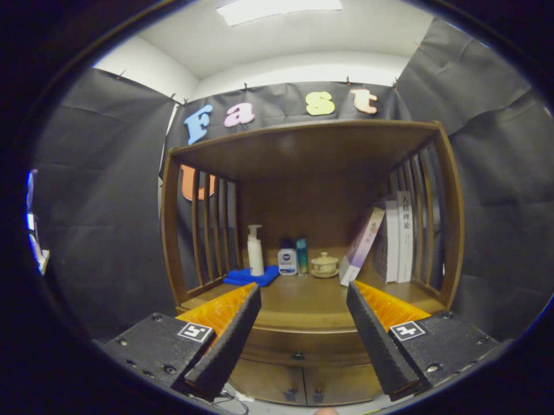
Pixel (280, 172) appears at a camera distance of 0.61 m.
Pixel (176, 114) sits 1.47 m from the camera.
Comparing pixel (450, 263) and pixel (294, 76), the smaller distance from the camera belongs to pixel (450, 263).
